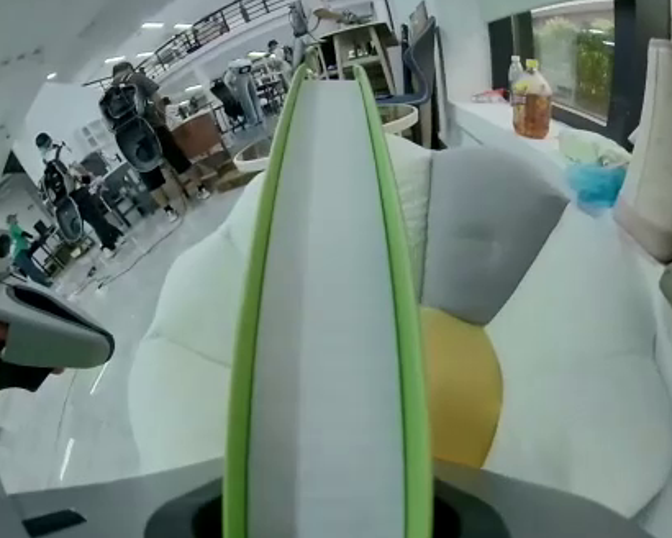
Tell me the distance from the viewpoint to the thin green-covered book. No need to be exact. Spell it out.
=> six centimetres
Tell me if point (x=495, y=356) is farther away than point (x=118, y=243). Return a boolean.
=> false
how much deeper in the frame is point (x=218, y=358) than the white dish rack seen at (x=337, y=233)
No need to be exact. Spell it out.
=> can't see any white dish rack
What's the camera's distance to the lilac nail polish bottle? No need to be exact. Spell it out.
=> lilac nail polish bottle not visible
